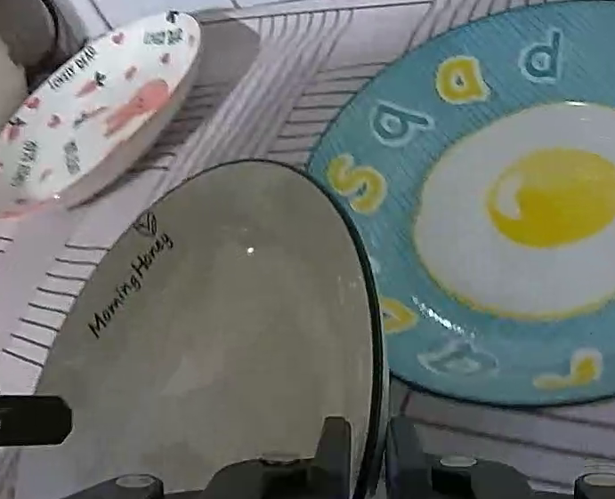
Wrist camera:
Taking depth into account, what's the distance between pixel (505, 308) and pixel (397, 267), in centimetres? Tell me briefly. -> The real-world distance between pixel (505, 308) and pixel (397, 267) is approximately 4.8 centimetres.
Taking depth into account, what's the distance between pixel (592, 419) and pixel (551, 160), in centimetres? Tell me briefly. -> The real-world distance between pixel (592, 419) and pixel (551, 160) is approximately 11.2 centimetres.
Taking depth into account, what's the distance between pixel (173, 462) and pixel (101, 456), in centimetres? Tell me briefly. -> The real-world distance between pixel (173, 462) and pixel (101, 456) is approximately 3.4 centimetres.
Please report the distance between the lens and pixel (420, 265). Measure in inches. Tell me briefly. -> Pixel (420, 265) has a depth from the camera of 9.9 inches.
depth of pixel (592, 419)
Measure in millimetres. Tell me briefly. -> Pixel (592, 419) lies at roughly 189 millimetres from the camera.
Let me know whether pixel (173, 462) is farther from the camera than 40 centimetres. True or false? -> false
